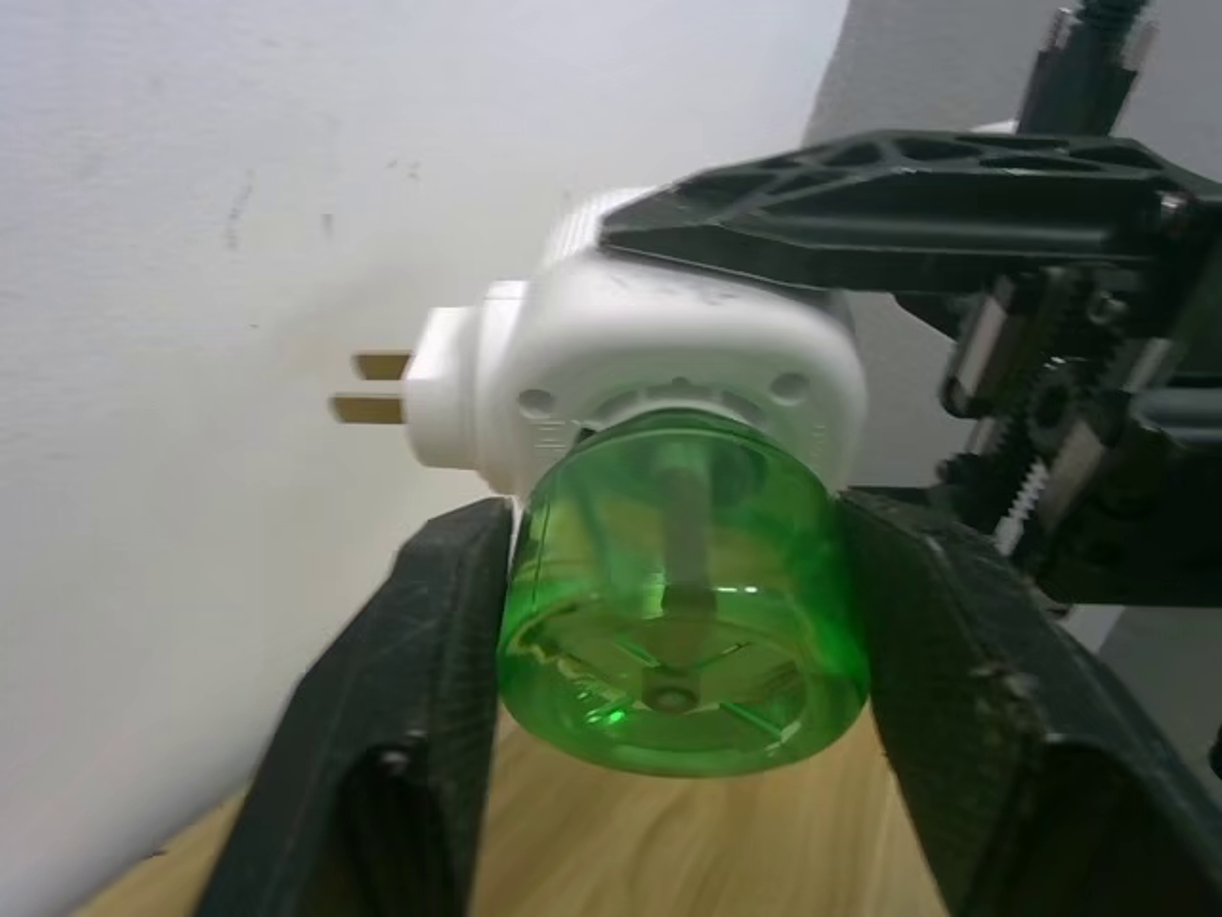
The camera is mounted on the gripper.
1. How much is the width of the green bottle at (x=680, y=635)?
~3.9 centimeters.
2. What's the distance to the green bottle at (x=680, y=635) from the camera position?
~8.1 centimeters.
